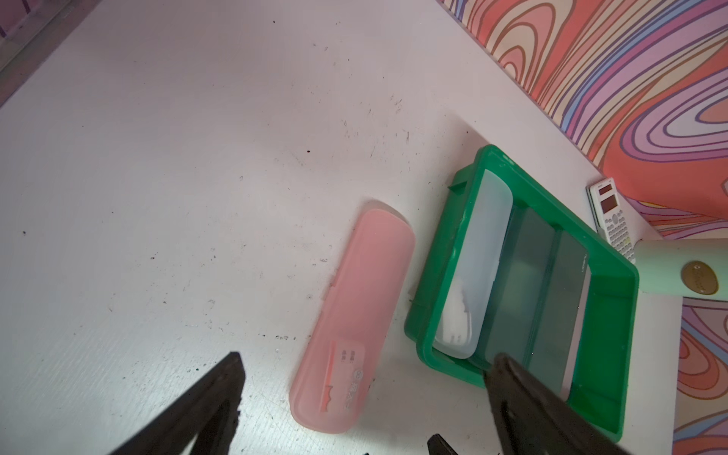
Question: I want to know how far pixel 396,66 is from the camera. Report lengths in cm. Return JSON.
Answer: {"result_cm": 33.8}

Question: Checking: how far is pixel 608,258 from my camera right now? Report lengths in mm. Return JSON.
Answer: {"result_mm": 396}

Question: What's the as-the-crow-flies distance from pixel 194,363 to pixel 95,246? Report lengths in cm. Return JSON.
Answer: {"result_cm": 12.1}

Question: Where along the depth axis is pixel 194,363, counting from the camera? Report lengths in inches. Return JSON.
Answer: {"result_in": 8.8}

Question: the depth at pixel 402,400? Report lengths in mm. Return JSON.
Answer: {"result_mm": 296}

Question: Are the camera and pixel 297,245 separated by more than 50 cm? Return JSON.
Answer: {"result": false}

